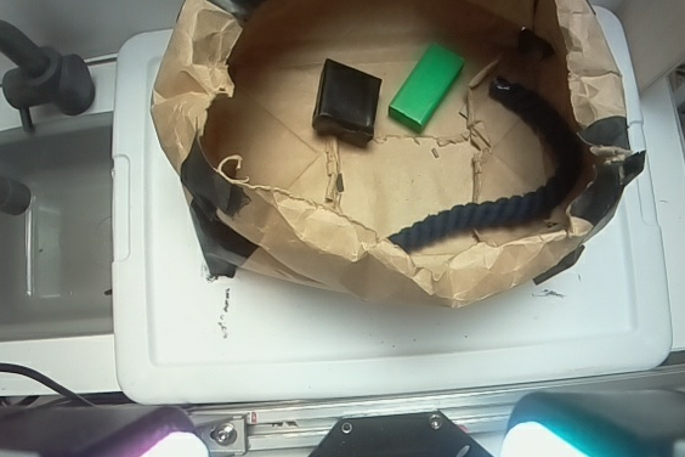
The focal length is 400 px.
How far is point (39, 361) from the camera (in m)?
0.299
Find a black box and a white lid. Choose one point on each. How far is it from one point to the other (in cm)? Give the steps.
Black box: at (347, 97), depth ≈ 27.6 cm
White lid: at (388, 339), depth ≈ 28.9 cm
Offset across the image ≈ 17.2 cm
Depth offset = 28.9 − 27.6 = 1.3 cm
Total distance = √(offset across the image² + depth offset²) = √(17.2² + 1.3²) = 17.2 cm
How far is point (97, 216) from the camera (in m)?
0.319
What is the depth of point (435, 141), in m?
0.302
